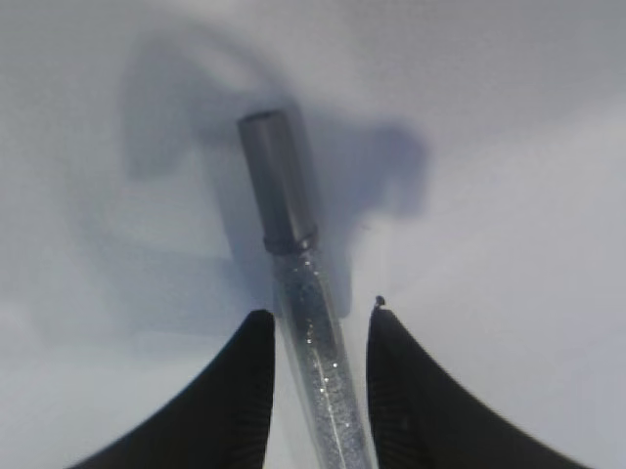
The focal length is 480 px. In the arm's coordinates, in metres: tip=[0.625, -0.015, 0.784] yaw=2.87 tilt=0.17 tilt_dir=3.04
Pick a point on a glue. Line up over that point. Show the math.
Glue: at (304, 322)
Where the gripper would land: (316, 325)
Gap right in the image: about -0.003 m
Gap up in the image: about 0.001 m
Image right, in the arm's axes = (cos(yaw), sin(yaw)) = (cos(2.87), sin(2.87)) = (-0.963, 0.268)
Image up, in the arm's axes = (-sin(yaw), cos(yaw)) = (-0.268, -0.963)
Move = gap right * image right + gap up * image up = -0.003 * (-0.963, 0.268) + 0.001 * (-0.268, -0.963) = (0.003, -0.002) m
Goal = tip + move = (0.625, -0.015) + (0.003, -0.002) = (0.628, -0.017) m
Length of the move = sqrt(0.003^2 + (-0.002)^2) = 0.004 m
Lined up before the move (within 0.02 m)? 0.004 < 0.02, so yes
